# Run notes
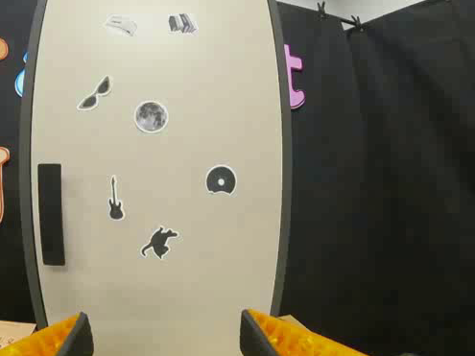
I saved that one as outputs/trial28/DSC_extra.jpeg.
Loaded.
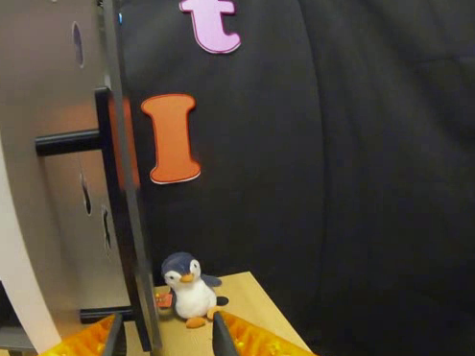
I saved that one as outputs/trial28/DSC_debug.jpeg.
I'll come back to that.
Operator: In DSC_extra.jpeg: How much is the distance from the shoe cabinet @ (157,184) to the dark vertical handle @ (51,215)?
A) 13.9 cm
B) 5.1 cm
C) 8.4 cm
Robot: A
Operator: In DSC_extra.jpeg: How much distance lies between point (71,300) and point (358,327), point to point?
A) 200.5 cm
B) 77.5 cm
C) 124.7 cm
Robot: C
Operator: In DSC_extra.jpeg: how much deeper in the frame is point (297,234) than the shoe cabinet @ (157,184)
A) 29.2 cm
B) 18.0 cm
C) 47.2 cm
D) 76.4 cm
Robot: D
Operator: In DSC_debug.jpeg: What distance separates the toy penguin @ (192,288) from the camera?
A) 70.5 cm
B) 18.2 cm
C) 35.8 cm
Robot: A
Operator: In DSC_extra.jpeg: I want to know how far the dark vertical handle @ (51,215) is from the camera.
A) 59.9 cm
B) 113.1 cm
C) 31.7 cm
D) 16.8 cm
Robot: C
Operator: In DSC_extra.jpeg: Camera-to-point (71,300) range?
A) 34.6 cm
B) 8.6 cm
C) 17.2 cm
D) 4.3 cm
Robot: A
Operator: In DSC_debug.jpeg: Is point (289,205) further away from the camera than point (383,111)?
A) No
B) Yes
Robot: B
